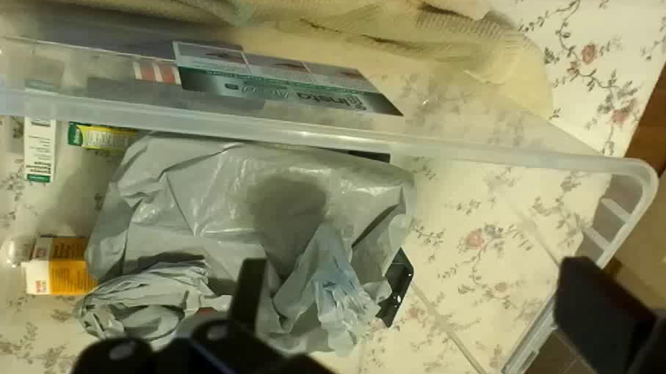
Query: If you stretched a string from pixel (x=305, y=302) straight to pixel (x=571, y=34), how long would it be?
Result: 43.1 cm
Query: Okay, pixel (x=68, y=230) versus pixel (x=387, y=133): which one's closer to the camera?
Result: pixel (x=387, y=133)
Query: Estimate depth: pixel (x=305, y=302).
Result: 47.0 cm
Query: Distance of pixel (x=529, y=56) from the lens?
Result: 57.0 cm
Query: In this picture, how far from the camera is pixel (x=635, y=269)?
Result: 204.3 cm
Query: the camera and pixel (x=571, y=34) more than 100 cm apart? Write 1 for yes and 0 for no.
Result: 0
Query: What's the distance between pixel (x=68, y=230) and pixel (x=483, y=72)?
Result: 48.2 cm
